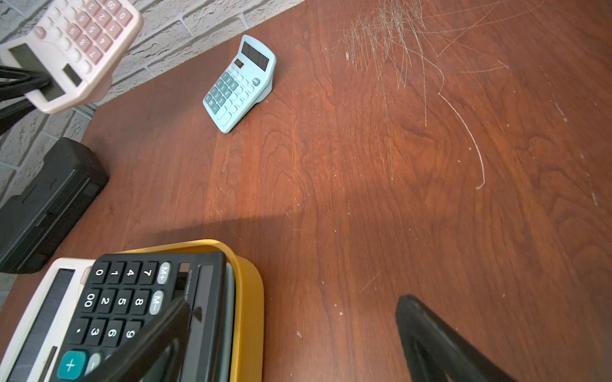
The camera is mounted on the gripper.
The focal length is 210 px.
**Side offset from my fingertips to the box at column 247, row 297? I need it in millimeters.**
left: 43

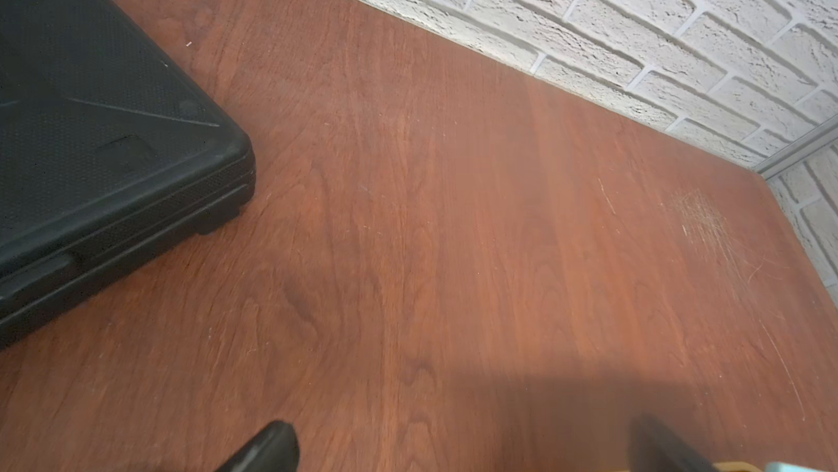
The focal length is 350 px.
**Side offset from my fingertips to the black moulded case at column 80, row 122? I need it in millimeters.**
left: 200

